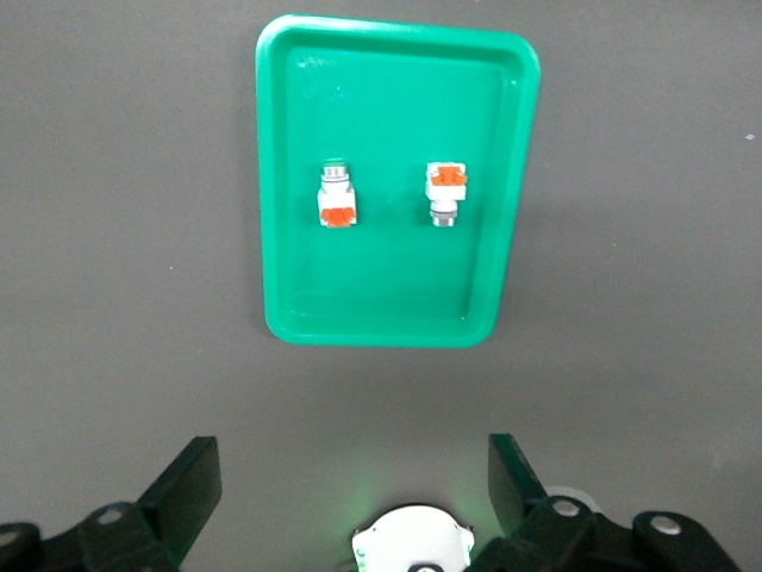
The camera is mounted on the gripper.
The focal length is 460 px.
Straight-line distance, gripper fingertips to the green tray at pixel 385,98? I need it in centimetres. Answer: 38.9 cm.
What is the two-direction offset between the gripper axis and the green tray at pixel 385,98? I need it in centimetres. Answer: Right 1.0 cm / up 22.7 cm.
